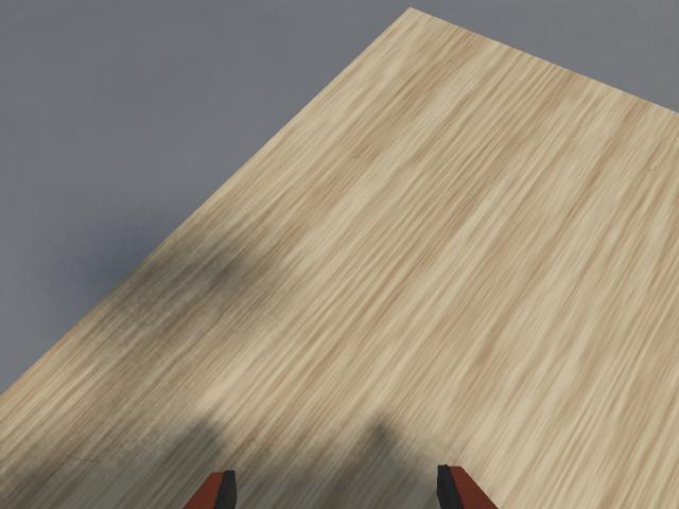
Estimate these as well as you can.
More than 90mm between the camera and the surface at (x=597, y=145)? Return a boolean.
True

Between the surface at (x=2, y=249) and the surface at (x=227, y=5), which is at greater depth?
That's the surface at (x=227, y=5).

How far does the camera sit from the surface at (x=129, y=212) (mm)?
Around 199mm.

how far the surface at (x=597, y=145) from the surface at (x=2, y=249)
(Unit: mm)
It's about 228mm.

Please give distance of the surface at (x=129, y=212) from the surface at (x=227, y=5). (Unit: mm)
Somewhere around 126mm.

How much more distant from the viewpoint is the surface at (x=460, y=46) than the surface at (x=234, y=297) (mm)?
I'd say 52mm.

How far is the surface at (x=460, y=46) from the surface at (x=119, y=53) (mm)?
Estimated: 160mm.

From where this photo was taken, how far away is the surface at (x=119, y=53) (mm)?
Depth: 248mm.

